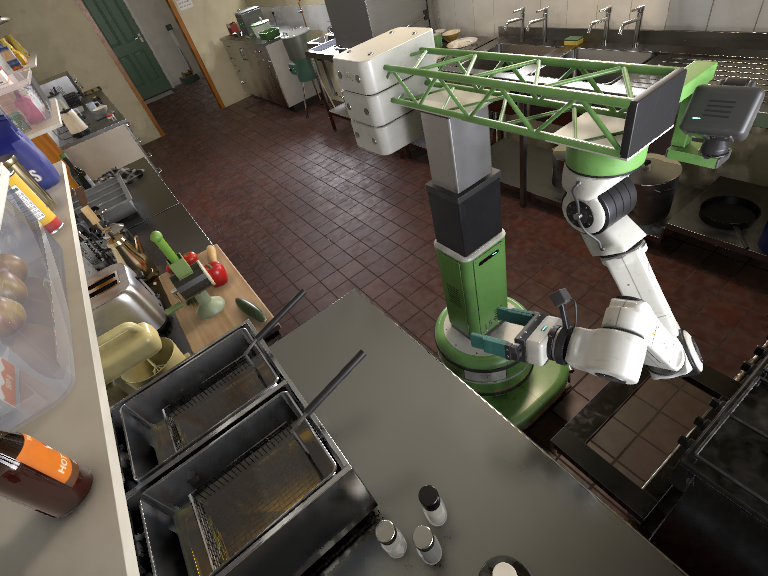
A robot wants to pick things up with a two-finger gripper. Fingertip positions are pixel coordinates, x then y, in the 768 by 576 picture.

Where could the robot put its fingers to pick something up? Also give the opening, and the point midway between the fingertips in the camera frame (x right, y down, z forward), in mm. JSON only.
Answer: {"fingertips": [[417, 508], [444, 494]], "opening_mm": 55, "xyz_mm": [86, 391, 741]}

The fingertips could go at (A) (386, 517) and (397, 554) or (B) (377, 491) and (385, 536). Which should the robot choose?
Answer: A

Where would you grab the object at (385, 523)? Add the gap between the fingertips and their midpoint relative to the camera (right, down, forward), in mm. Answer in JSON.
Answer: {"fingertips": [[377, 548], [400, 524]], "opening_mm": 56, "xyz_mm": [10, 446, 727]}

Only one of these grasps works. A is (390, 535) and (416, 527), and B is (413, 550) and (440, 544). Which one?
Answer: B

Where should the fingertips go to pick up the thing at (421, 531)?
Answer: [[412, 552], [438, 532]]

